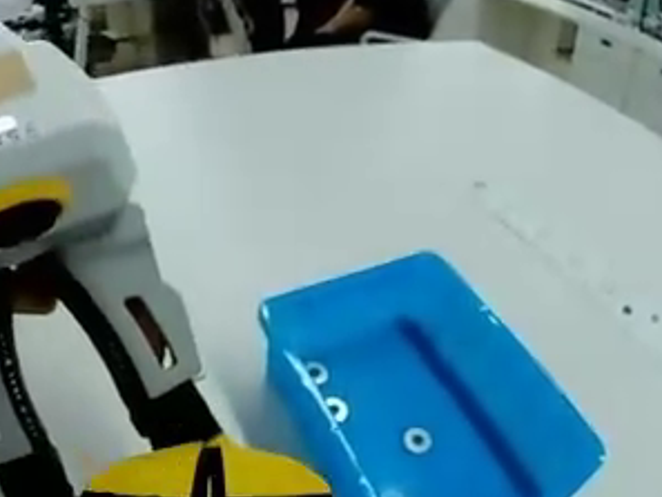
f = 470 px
Query: Find how much deeper pixel (302, 252) is than the shallow blue plastic container at (500, 473) in this image. Tell me briefly.
Result: It's 13.0 cm farther away.
Query: Which is the more distant of pixel (549, 457) and pixel (551, 119)? Tell me briefly.
Result: Pixel (551, 119), I'd say.
Query: I want to know how far pixel (217, 199) is from the shallow blue plastic container at (500, 473). Tell me briefly.
Result: Approximately 31.1 cm.
Query: Determine the distance from pixel (357, 377) to pixel (582, 337). Tell me briefly.
Result: Best guess: 18.8 cm.
Query: Find the depth of pixel (217, 199). Tell me briefly.
Result: Somewhere near 40.2 cm.
Query: Kindly provide the distance between pixel (302, 252) and pixel (551, 119). Tell me briefly.
Result: Just about 53.9 cm.
Query: checking depth order, pixel (582, 337) or pixel (489, 413) nearer the camera? Tell me briefly.
Result: Pixel (489, 413) is nearer the lens.
